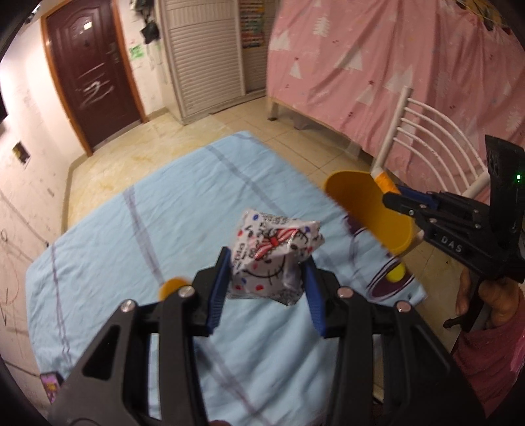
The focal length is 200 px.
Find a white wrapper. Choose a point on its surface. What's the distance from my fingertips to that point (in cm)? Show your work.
Where the fingertips would meet: at (265, 259), depth ~ 13.1 cm
White wrapper: at (270, 246), depth ~ 10.0 cm
Forward = object depth - fingertip depth = 10.0 - 13.1 = -3.1 cm
Right of the fingertips ~ 0.3 cm
Down from the fingertips ~ -1.5 cm
Straight-line distance = sqrt(forward**2 + right**2 + down**2) = sqrt((-3.1)**2 + 0.3**2 + (-1.5)**2) = 3.5 cm
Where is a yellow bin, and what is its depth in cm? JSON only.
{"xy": [354, 190], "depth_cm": 49.7}
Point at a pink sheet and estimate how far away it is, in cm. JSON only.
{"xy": [341, 59], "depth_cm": 98.4}
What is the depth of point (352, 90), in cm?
106.7
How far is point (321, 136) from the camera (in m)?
1.531
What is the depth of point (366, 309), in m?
0.063
